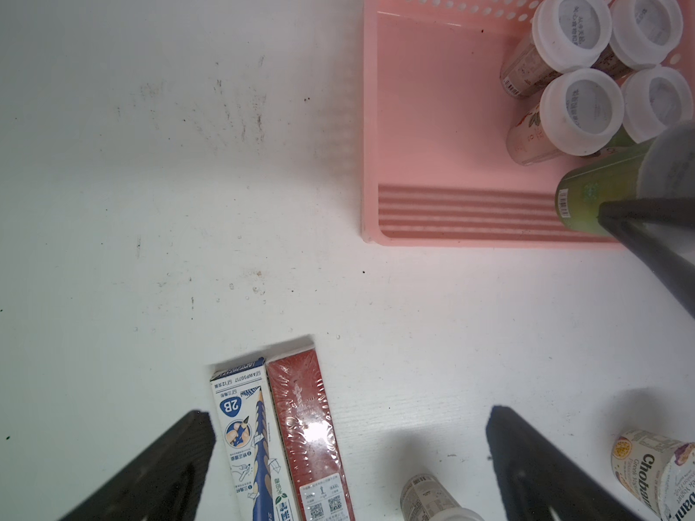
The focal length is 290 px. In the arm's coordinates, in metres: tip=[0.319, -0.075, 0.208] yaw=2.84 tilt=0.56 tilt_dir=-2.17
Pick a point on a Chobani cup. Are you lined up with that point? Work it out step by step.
Chobani cup: at (674, 473)
Spot straight below the gripper: (316, 324)
Offset right in the image ≈ 0.350 m
Offset up in the image ≈ -0.140 m
Image right, in the arm's axes = (cos(yaw), sin(yaw)) = (cos(2.84), sin(2.84)) = (-0.955, 0.297)
Image up, in the arm's axes = (-sin(yaw), cos(yaw)) = (-0.297, -0.955)
Move = offset right · image right + offset up · image up = 0.350 · (-0.955, 0.297) + (-0.140) · (-0.297, -0.955) = (-0.293, 0.238) m
Goal = tip + move = (0.319, -0.075) + (-0.293, 0.238) = (0.026, 0.163) m
Length of the move = √((-0.293)² + 0.238²) = 0.377 m
Lined up (within 0.02 m)? 0.377 ≥ 0.02, so no
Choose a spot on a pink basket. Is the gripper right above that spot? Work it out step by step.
Pink basket: at (448, 192)
Spot straight below the gripper: (316, 324)
Offset right in the image ≈ 0.143 m
Offset up in the image ≈ 0.130 m
Image right, in the arm's axes = (cos(yaw), sin(yaw)) = (cos(2.84), sin(2.84)) = (-0.955, 0.297)
Image up, in the arm's axes = (-sin(yaw), cos(yaw)) = (-0.297, -0.955)
Move = offset right · image right + offset up · image up = 0.143 · (-0.955, 0.297) + 0.130 · (-0.297, -0.955) = (-0.175, -0.082) m
Goal = tip + move = (0.319, -0.075) + (-0.175, -0.082) = (0.144, -0.157) m
Length of the move = √((-0.175)² + (-0.082)²) = 0.193 m
Lined up (within 0.02 m)? 0.193 ≥ 0.02, so no
